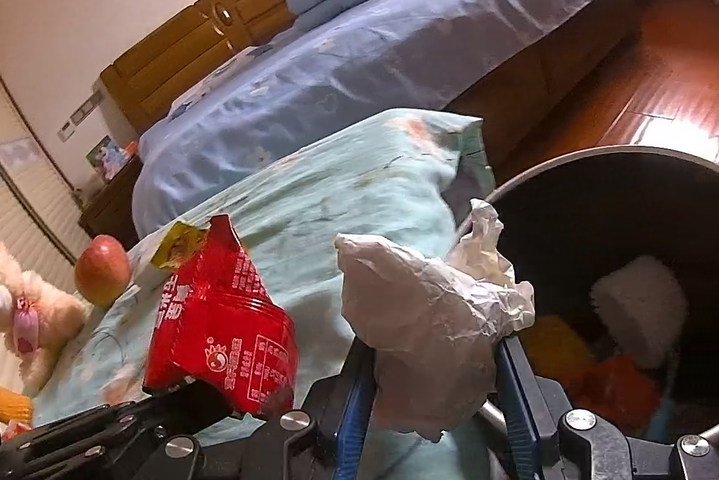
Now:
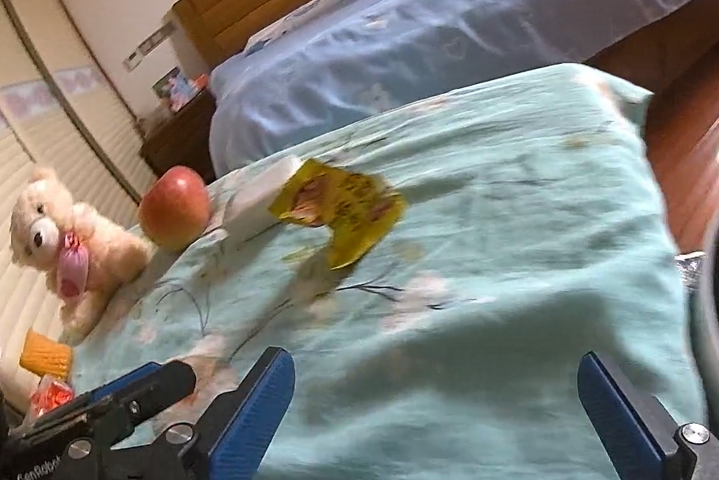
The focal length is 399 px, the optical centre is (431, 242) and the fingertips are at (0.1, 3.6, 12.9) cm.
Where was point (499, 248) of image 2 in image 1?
[294, 272]
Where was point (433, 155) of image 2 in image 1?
[273, 206]
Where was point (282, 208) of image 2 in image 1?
[160, 261]
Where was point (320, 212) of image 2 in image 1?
[183, 261]
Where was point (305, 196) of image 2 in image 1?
[175, 250]
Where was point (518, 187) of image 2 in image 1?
[315, 224]
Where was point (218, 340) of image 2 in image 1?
[131, 366]
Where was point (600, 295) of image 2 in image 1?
[333, 295]
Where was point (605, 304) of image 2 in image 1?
[332, 299]
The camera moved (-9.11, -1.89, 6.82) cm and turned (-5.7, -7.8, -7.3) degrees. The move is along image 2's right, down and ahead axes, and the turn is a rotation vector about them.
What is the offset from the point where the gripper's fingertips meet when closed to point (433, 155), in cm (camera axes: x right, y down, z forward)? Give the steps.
Match in image 1: (273, 206)
Lens distortion: too large to triangulate
Estimated depth ≈ 28.3 cm
Right of the camera = (x - centre x) * depth / focal length = (433 - 431) * 28.3 / 399 = 0.1 cm
Down from the camera = (y - centre y) * depth / focal length = (155 - 242) * 28.3 / 399 = -6.2 cm
From the fingertips = (right, down, depth) - fingertips = (0.1, -6.2, 28.3) - (0.1, 3.6, 12.9) = (0.0, -9.8, 15.4) cm
Would closing now pinch that exact spot? no
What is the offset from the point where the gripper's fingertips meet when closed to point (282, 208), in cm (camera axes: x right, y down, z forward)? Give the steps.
Match in image 1: (160, 261)
Lens distortion: too large to triangulate
Estimated depth ≈ 23.2 cm
Right of the camera ≈ -9.2 cm
Down from the camera ≈ -2.1 cm
From the fingertips = (right, down, depth) - fingertips = (-9.2, -2.1, 23.2) - (0.1, 3.6, 12.9) = (-9.3, -5.7, 10.3) cm
Would closing now pinch that exact spot? no
